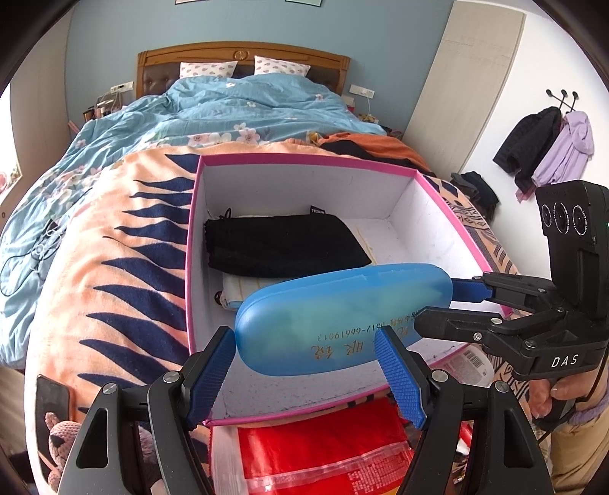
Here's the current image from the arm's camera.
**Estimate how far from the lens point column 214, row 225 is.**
~0.239 m

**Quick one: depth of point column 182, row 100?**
~0.986 m

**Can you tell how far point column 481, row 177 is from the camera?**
~1.278 m

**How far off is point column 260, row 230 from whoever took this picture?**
~0.260 m

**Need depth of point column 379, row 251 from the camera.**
~0.328 m

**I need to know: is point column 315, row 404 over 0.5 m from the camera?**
no

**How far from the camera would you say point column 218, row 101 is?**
~0.938 m

